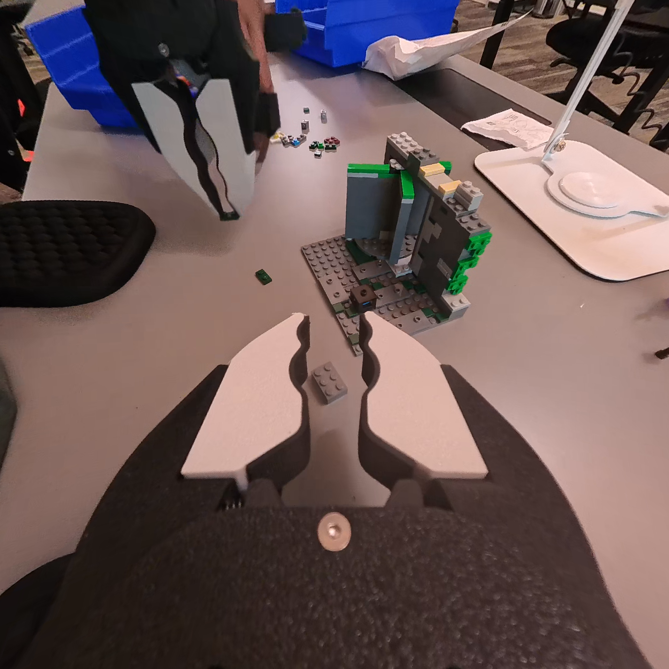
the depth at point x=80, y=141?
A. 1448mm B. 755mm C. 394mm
C
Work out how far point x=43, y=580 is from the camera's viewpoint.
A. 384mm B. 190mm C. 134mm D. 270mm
C
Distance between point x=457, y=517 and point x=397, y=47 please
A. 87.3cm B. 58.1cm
B
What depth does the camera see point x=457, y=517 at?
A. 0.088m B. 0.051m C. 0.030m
B
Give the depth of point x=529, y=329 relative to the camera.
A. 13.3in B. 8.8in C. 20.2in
B
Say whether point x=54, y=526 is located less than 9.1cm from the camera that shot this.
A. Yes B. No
B
